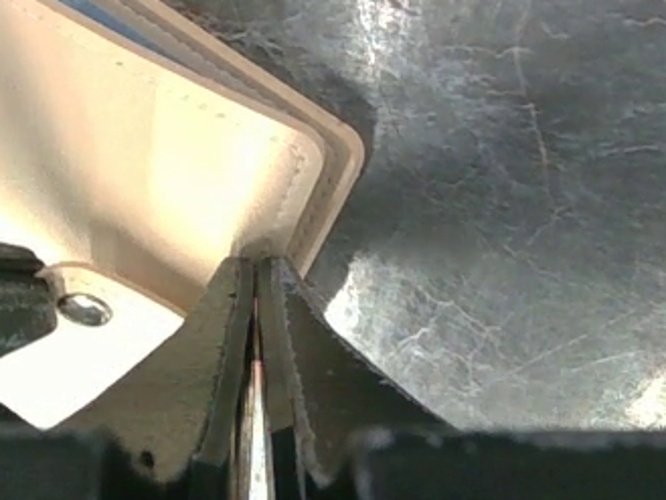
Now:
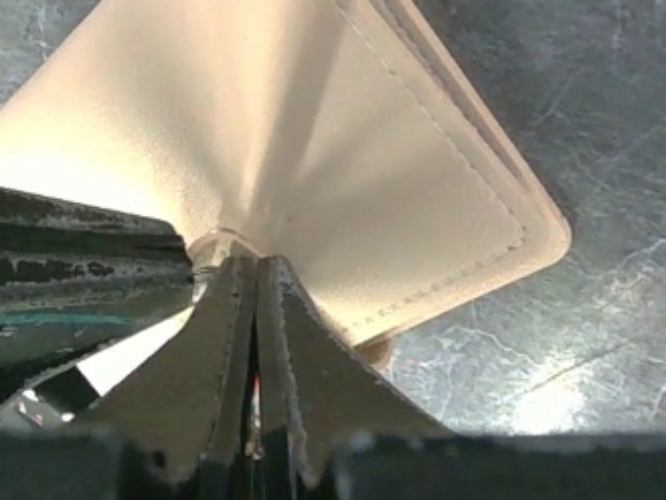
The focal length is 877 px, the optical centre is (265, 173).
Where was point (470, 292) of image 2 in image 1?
hidden
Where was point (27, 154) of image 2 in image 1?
out of view
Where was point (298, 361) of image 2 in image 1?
on the gripper
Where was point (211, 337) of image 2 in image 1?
on the gripper
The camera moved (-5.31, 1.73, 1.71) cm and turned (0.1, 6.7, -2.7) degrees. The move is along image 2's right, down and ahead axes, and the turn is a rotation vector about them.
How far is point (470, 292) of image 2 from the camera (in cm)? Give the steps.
Same point in image 1: hidden, so can't triangulate
Estimated depth ≈ 14.2 cm
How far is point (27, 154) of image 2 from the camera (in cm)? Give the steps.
Same point in image 1: out of view, so can't triangulate
Estimated depth ≈ 16.4 cm
